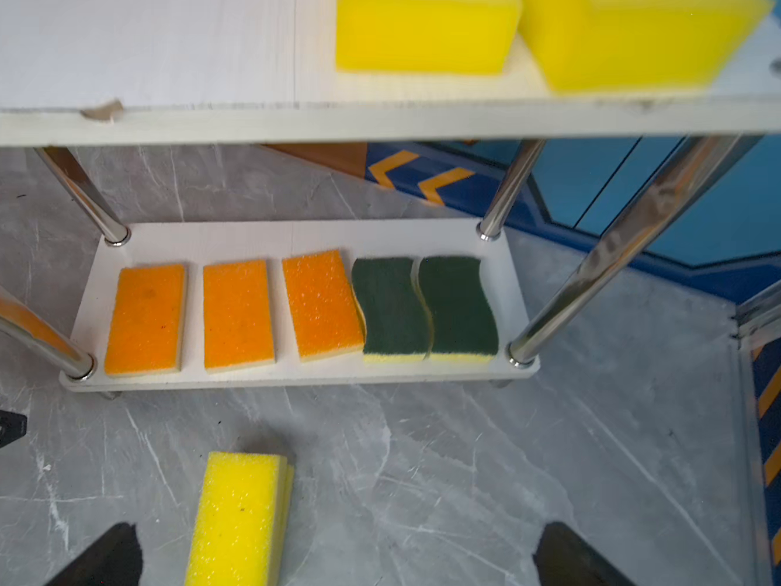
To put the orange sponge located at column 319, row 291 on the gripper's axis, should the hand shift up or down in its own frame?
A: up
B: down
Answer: B
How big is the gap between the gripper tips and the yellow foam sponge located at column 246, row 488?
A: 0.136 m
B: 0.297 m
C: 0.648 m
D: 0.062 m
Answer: B
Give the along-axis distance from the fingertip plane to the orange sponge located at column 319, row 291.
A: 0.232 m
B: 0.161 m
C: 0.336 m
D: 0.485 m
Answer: C
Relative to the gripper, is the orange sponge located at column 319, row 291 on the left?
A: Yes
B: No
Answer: A
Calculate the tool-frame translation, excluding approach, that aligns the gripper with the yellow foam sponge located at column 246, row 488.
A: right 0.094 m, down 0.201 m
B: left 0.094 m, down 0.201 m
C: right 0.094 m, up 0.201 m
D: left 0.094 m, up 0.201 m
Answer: B
